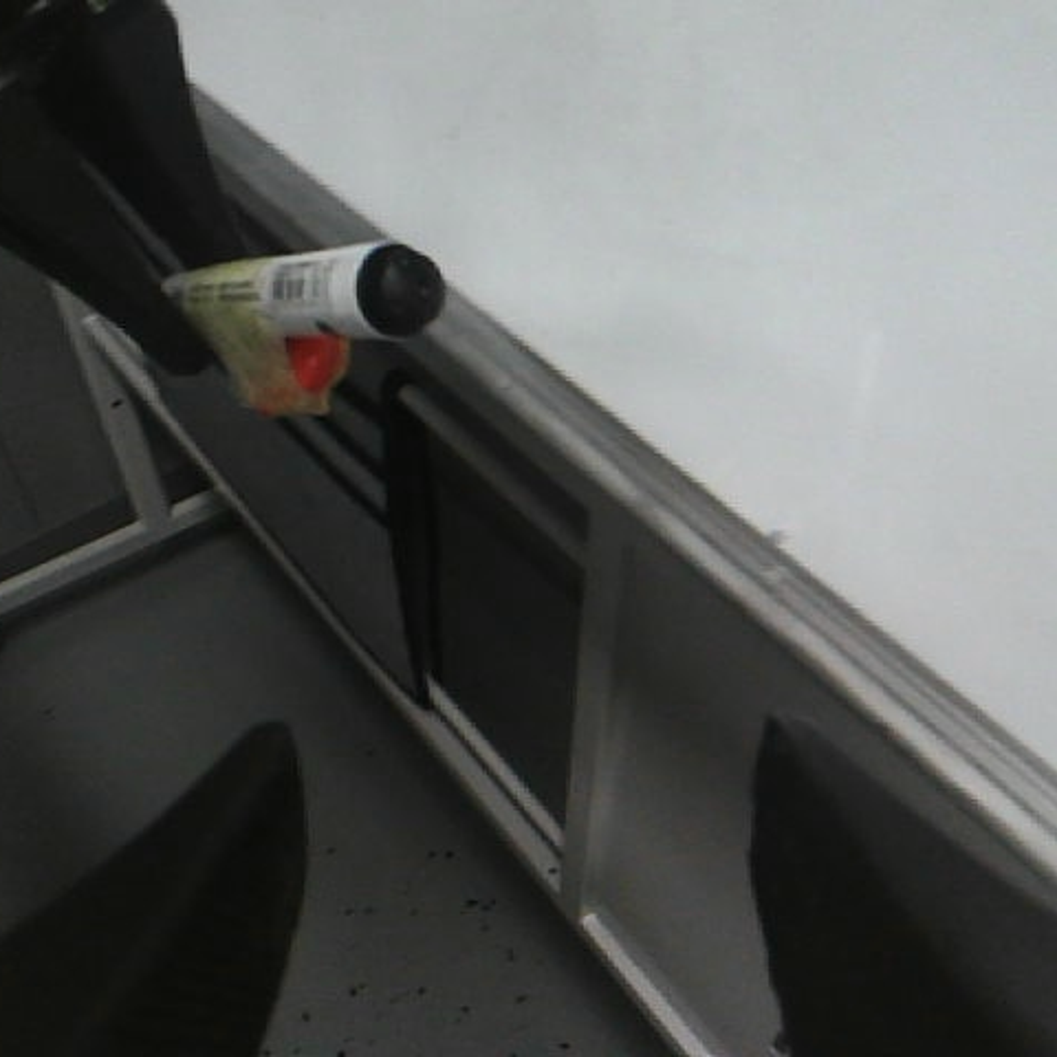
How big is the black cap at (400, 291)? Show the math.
Real size ≈ 1.5 cm
Opposite edges: (367, 258), (431, 322)
Size in the image = sqrt((431 - 367)^2 + (322 - 258)^2) = 91 px
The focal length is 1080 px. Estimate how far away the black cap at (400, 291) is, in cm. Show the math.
Depth = focal length * real size / size in the image = 1080 * 1.5 / 91 = 17.8 cm
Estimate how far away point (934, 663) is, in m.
0.254
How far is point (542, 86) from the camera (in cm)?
35.0
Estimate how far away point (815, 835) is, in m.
0.094
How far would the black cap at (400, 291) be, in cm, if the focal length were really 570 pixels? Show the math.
Depth = focal length * real size / size in the image = 570 * 1.5 / 91 = 9.4 cm
